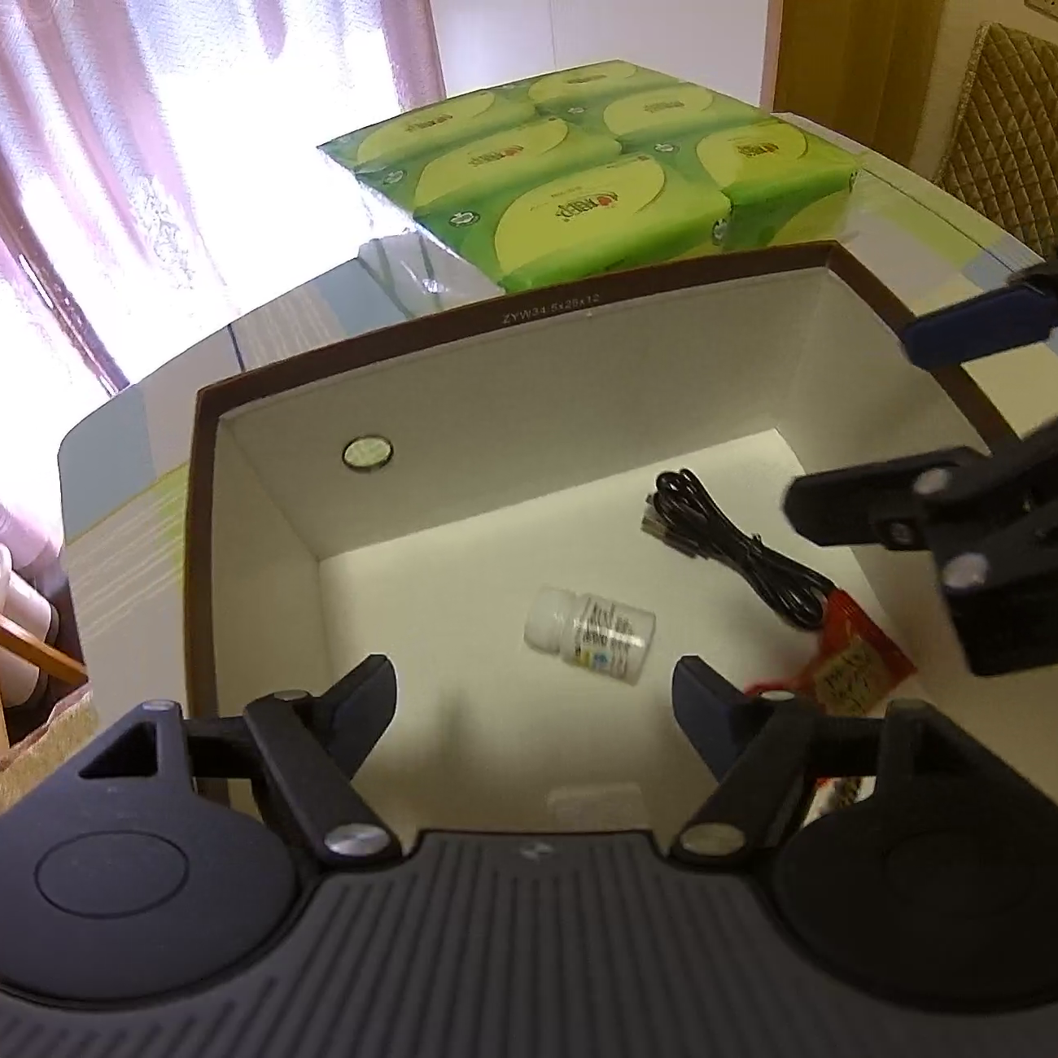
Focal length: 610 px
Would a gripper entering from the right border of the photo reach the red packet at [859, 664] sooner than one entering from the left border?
Yes
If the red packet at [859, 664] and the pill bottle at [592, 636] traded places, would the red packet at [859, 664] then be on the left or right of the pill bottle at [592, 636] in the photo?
Left
